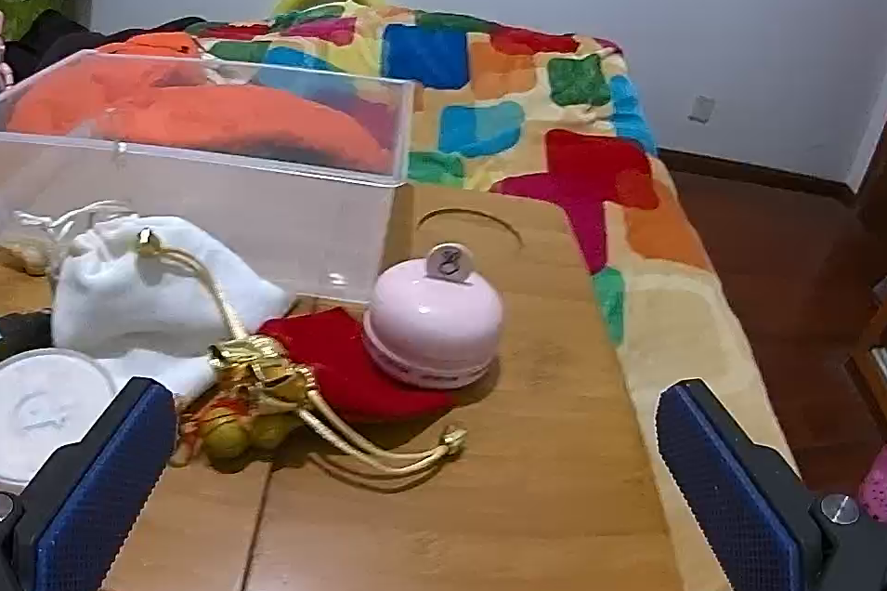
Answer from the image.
<question>For someone opposite the camera, to bring the pink round gadget closer to the white round jar, should I say move it to your right or left?</question>
<answer>Right.</answer>
<question>If the image were spun half a turn in its own plane, would the white drawstring pouch lie to the left or right of the pink round gadget?</question>
<answer>Right.</answer>
<question>Is there more horizontal room between the white round jar and the right edge of the photo than between it and the left edge?</question>
<answer>Yes.</answer>
<question>If the image were rotated a full 360 degrees, which side would the white drawstring pouch be on, left or right?</question>
<answer>Left.</answer>
<question>In a y-up frame laid over the photo, is the y component of the offset vector from the pink round gadget toward the white round jar negative or positive?</question>
<answer>Negative.</answer>
<question>In a depth image where larger numbers mean farther from the camera, which would have the smaller value, the white round jar or the pink round gadget?</question>
<answer>The white round jar.</answer>
